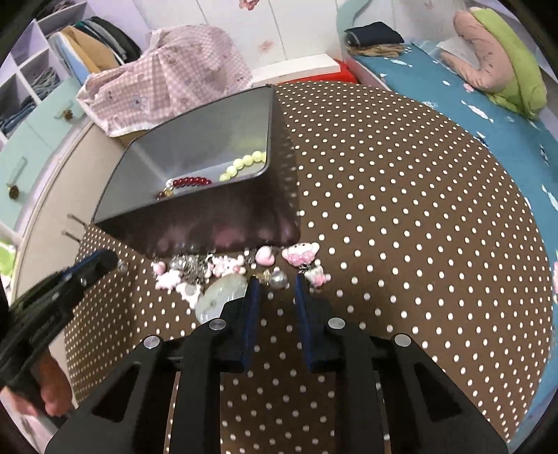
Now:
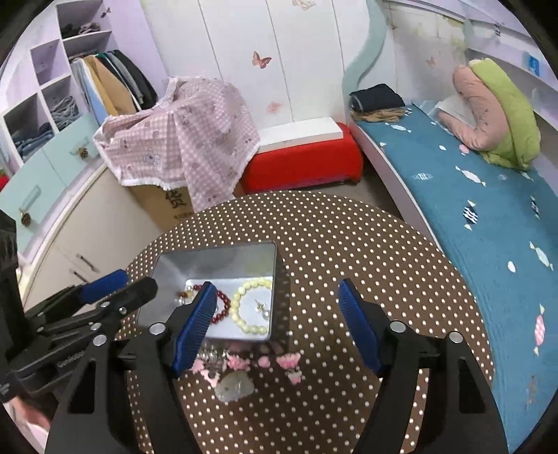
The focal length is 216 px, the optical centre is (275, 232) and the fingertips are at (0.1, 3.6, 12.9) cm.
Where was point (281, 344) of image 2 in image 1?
[290, 223]
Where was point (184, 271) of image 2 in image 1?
[164, 170]
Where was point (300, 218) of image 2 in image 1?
[301, 100]
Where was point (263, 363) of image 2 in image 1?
[263, 259]
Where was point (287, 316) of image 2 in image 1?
[295, 192]
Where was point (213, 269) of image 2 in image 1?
[197, 161]
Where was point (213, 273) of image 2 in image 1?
[198, 165]
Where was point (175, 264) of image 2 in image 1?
[153, 160]
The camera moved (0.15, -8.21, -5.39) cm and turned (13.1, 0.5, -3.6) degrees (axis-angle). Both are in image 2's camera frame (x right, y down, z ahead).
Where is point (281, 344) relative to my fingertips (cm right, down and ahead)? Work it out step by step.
Same point in image 1: (290, 223)
Lens distortion: too large to triangulate
Depth by eye ~ 18.8 cm
Right of the camera ~ 0.6 cm
Down from the camera ~ 10.8 cm
Offset = (right, down, depth) - fingertips = (0.6, 10.8, 18.8) - (0.1, 3.6, 12.9) = (0.5, 7.2, 5.9) cm
If I closed now, would that point be between the fingertips? no
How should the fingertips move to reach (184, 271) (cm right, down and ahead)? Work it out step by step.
Same point in image 1: (164, 170)
Lens distortion: too large to triangulate
Depth by eye ~ 25.9 cm
Right of the camera ~ -11.8 cm
Down from the camera ~ 5.1 cm
Offset = (right, down, depth) - fingertips = (-11.8, 5.1, 25.9) - (0.1, 3.6, 12.9) = (-11.9, 1.5, 13.0) cm
If I closed now, would that point be between the fingertips? no
